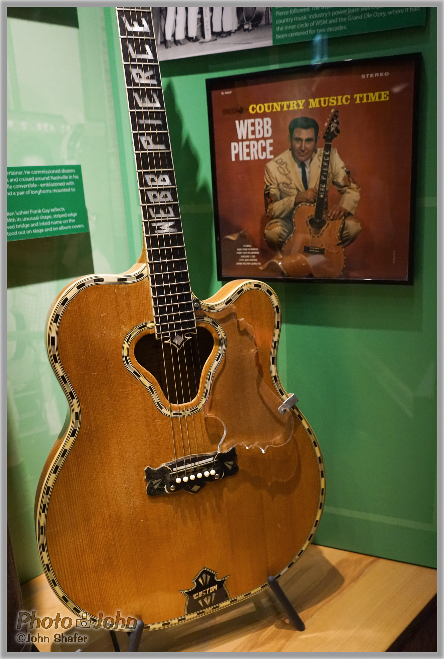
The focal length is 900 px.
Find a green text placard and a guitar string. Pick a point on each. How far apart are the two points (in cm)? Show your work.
Green text placard: at (340, 21), depth ≈ 126.9 cm
Guitar string: at (143, 231), depth ≈ 122.7 cm
Gap in the image plane ≈ 40.8 cm
Depth gap = 126.9 - 122.7 = 4.2 cm
Distance = √(gap in the image plane² + depth gap²) = √(40.8² + 4.2²) = 41.0 cm
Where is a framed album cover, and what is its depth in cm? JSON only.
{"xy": [317, 172], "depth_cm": 134.5}
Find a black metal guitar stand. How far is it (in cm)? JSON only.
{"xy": [272, 586], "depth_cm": 130.4}
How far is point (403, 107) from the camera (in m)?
1.271
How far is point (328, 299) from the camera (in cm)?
141.0
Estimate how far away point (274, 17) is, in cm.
129.9
